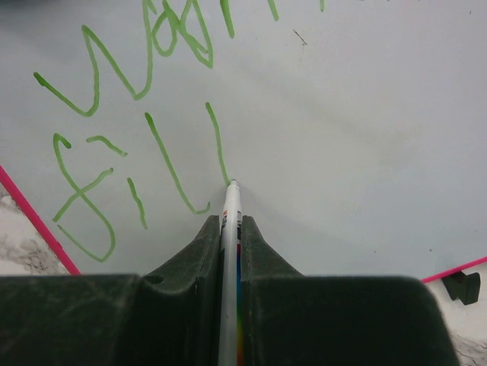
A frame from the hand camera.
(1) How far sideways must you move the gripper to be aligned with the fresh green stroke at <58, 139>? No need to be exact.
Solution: Left: 9 cm.
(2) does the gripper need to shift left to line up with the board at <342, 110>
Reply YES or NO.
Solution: NO.
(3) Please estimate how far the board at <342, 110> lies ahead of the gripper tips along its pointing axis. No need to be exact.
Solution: About 7 cm.
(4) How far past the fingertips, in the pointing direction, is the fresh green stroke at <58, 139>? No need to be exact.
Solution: About 4 cm.
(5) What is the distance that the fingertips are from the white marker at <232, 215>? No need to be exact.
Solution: About 1 cm.
